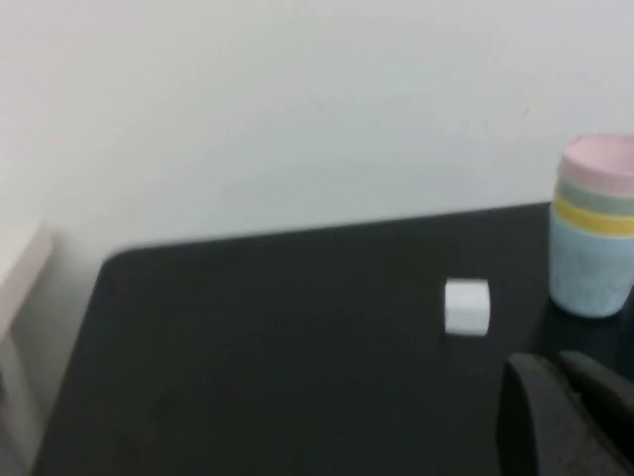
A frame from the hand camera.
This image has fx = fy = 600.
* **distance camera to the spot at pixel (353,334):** 0.504 m
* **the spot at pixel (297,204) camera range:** 0.659 m
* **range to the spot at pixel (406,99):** 0.609 m
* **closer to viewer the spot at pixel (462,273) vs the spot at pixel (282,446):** the spot at pixel (282,446)
